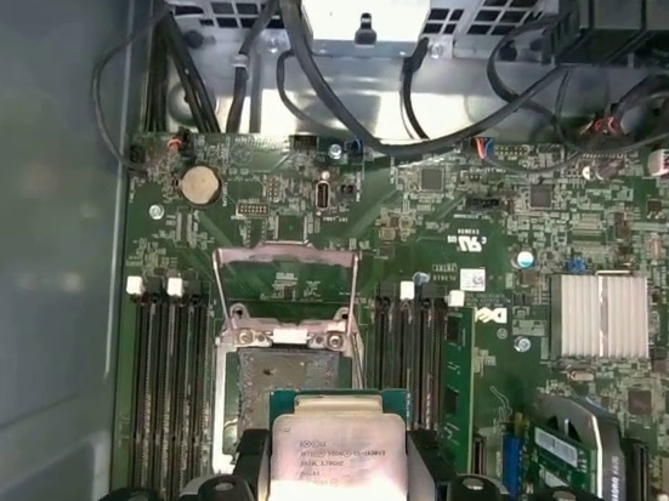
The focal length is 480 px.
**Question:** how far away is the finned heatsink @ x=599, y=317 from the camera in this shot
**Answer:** 0.244 meters.

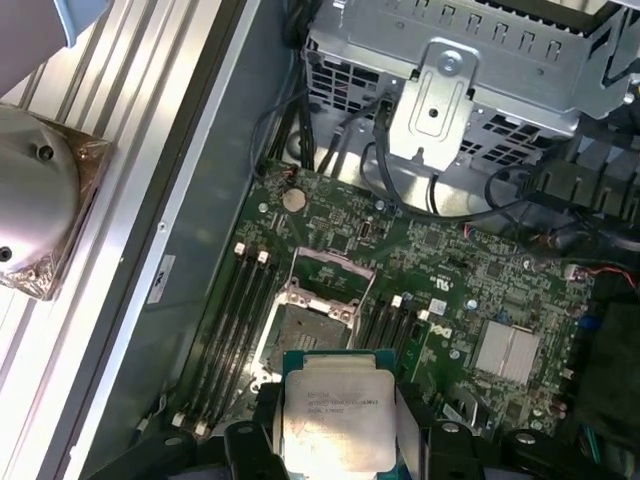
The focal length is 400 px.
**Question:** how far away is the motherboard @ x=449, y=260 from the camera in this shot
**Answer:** 0.336 meters.

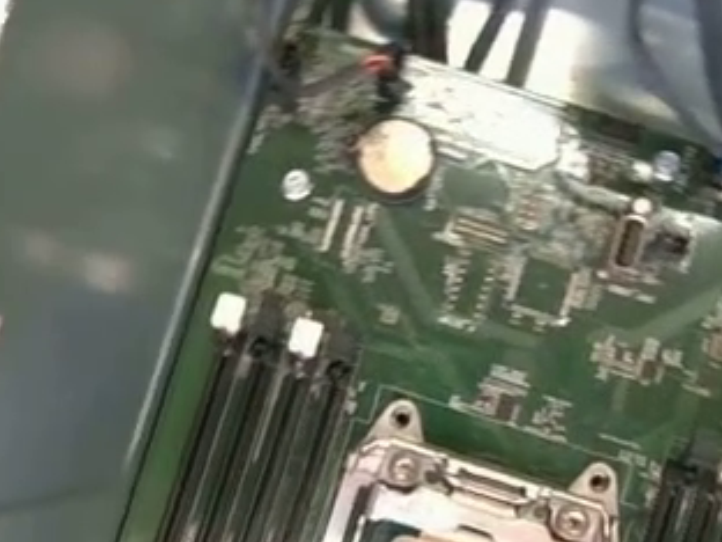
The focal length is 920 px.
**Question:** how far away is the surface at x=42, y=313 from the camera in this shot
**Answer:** 0.165 meters.

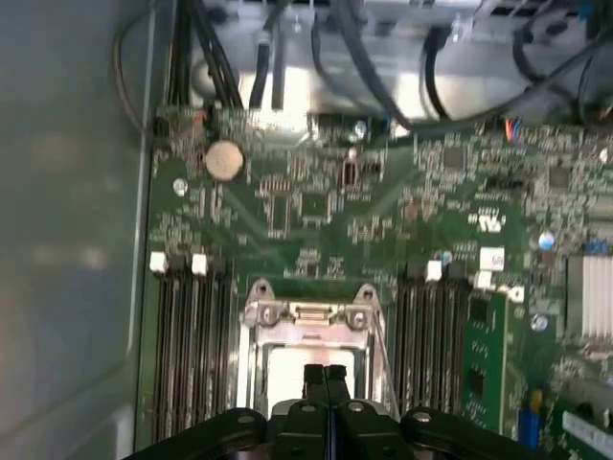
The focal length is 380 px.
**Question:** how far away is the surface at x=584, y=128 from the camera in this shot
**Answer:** 0.204 meters.

